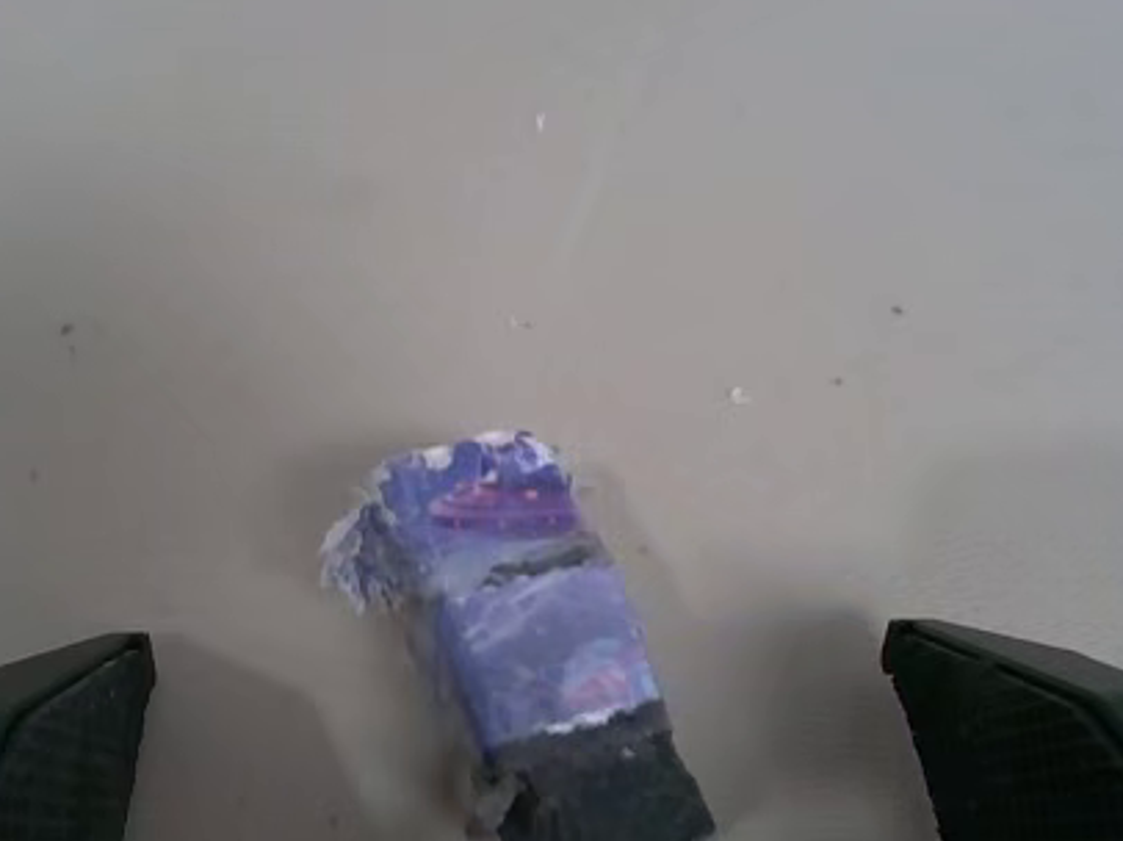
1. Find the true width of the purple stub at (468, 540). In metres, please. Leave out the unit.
0.02
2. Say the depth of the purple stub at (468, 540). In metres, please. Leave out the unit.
0.10
